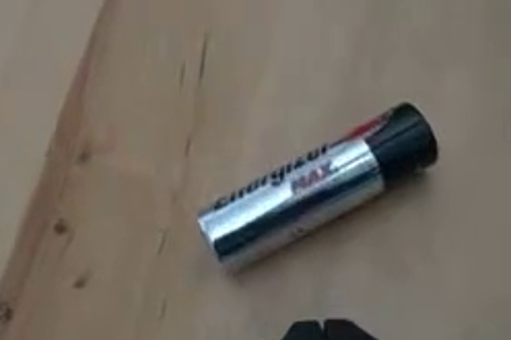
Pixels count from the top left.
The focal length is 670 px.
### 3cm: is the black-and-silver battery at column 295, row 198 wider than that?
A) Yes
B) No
B

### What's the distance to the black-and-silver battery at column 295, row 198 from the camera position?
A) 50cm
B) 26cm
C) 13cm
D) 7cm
C

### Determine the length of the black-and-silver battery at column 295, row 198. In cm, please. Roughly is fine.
5cm

